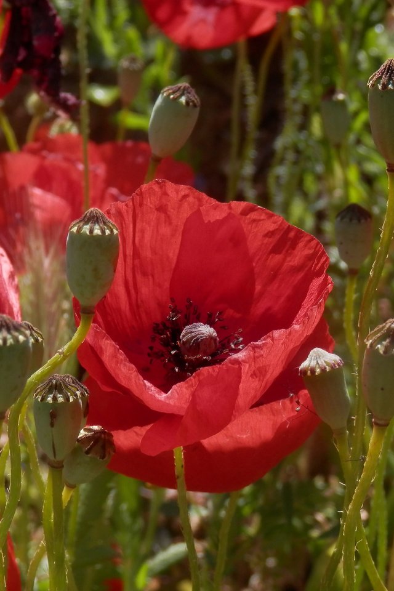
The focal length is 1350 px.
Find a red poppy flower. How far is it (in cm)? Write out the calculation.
Position in the image: (204, 338)
Edges: (194, 489), (214, 201)
Size in pixels = sqrt((214 - 194)^2 + (489 - 201)^2) = 289 px
True size: about 5.8 cm
Depth = focal length * true size / size in pixels = 1350 * 5.8 / 289 = 27.1 cm
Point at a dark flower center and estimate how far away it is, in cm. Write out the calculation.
Position in the image: (192, 340)
Edges: (152, 342), (241, 337)
Size in pixels = sqrt((241 - 152)^2 + (342 - 337)^2) = 89 px
True size: about 1.9 cm
Depth = focal length * true size / size in pixels = 1350 * 1.9 / 89 = 28.8 cm
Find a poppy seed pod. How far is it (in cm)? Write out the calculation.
Position in the image: (92, 258)
Edges: (87, 312), (95, 209)
Size in pixels = sqrt((95 - 87)^2 + (312 - 209)^2) = 103 px
True size: about 1.8 cm
Depth = focal length * true size / size in pixels = 1350 * 1.8 / 103 = 23.6 cm
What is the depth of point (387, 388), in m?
0.23
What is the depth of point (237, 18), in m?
0.40
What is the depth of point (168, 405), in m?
0.24
